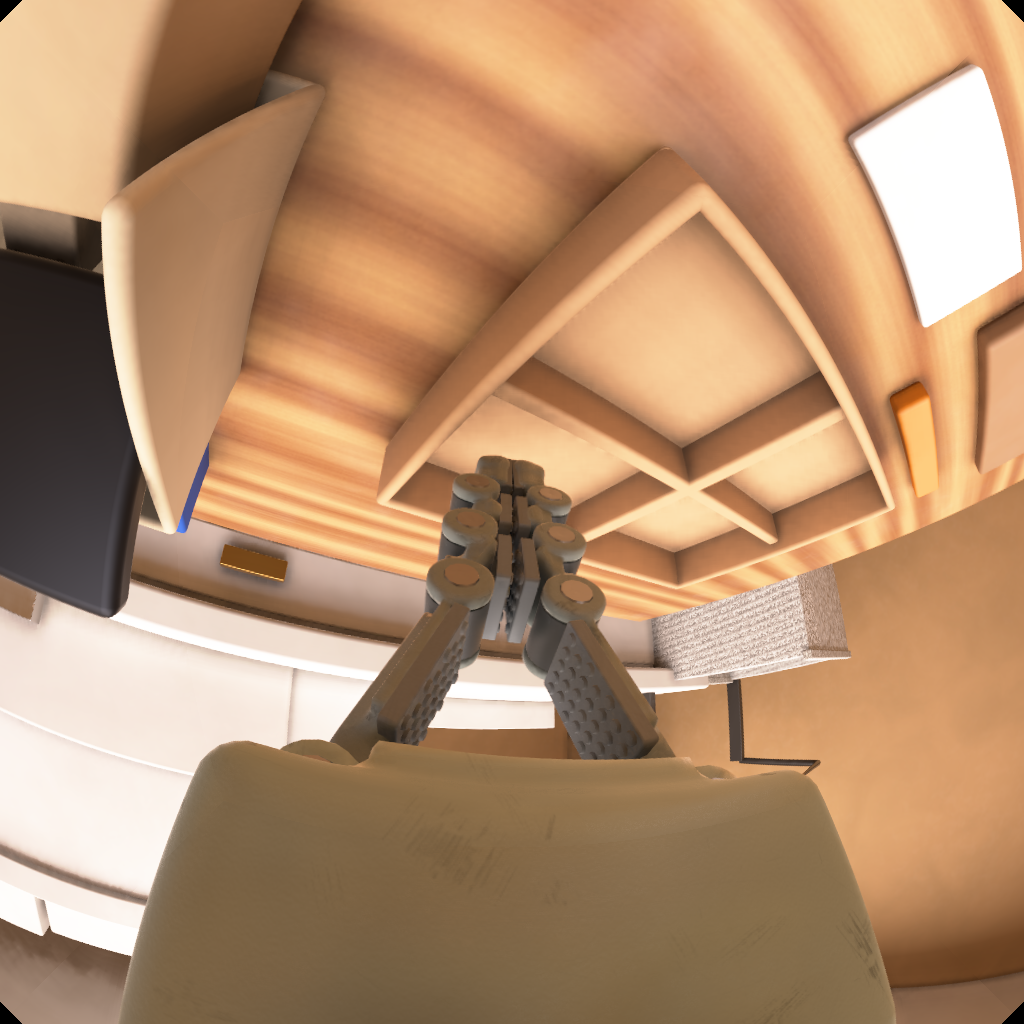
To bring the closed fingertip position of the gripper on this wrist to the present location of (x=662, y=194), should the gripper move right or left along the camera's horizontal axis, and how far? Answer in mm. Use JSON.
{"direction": "right", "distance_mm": 36}

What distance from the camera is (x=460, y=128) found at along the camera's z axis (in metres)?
0.08

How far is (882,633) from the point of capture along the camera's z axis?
1.36 metres

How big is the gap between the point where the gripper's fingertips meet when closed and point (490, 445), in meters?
0.06

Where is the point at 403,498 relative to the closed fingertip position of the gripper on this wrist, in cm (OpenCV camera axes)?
(-5.0, -0.4, 4.9)

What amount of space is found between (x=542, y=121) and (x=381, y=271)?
0.230 feet

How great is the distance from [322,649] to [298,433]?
0.58 meters

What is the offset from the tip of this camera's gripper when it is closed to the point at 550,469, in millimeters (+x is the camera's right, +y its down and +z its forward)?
(22, -20, 69)

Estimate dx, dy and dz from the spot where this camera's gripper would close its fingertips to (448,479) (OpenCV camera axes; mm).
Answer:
(-31, -14, 68)

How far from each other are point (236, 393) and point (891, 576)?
2.26 metres

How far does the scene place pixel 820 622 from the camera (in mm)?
996

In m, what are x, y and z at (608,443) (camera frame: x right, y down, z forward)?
(0.037, -0.027, 0.162)

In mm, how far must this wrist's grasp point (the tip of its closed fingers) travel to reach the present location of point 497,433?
54

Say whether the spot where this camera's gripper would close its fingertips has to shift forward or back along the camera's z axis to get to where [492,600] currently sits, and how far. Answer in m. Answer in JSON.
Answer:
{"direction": "back", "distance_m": 0.050}

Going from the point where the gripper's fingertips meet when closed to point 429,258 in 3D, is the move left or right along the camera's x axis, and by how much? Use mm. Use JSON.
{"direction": "left", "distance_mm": 24}

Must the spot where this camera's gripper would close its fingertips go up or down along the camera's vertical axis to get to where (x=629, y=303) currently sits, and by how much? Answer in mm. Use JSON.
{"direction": "up", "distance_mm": 66}

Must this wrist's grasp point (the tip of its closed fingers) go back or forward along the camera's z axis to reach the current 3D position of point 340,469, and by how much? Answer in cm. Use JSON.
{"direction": "forward", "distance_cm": 8.2}

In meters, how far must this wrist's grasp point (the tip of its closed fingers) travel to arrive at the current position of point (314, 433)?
0.12

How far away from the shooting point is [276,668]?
69.1 centimetres

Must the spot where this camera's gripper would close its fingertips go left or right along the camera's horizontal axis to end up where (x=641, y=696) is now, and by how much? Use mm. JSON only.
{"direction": "right", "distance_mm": 26}
